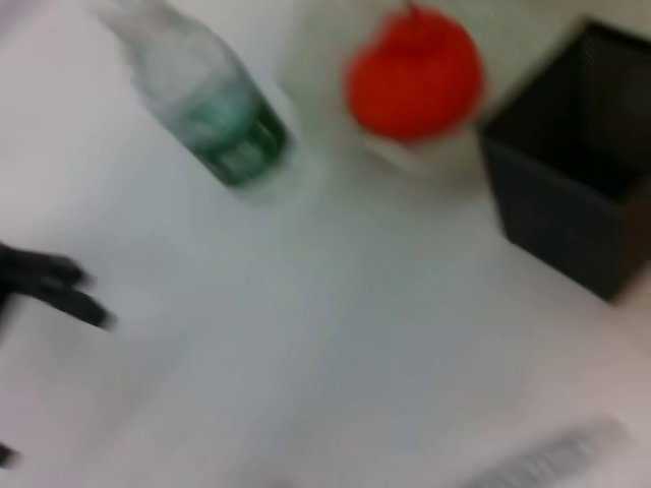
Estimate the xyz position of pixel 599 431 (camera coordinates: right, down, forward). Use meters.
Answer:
(0.125, 0.087, 0.291)

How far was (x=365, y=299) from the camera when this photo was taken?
369mm

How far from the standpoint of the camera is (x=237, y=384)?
0.373 meters

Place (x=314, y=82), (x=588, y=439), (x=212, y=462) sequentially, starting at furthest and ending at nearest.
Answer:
(x=314, y=82) → (x=212, y=462) → (x=588, y=439)

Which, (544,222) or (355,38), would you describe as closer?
(544,222)

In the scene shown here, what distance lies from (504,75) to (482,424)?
0.227 m

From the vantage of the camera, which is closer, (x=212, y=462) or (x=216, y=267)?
(x=212, y=462)

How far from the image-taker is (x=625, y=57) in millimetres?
266

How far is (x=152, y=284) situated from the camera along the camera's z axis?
1.441ft

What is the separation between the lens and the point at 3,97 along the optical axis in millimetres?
650

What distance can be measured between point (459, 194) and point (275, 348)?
148 mm

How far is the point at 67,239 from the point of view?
1.631ft

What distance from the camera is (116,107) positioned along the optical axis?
56.6cm

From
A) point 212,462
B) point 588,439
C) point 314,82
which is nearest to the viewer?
point 588,439

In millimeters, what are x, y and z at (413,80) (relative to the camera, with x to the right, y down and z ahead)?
(49, -99, 373)

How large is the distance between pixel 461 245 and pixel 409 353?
0.235 feet

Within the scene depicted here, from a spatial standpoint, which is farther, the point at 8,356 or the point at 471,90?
the point at 8,356

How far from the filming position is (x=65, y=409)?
16.23 inches

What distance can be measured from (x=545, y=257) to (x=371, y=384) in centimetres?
11.7

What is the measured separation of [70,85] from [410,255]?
1.384 feet

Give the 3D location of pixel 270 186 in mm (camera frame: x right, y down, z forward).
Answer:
(-41, -39, 408)

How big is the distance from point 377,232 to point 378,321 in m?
0.061

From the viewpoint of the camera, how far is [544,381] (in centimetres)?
31.0
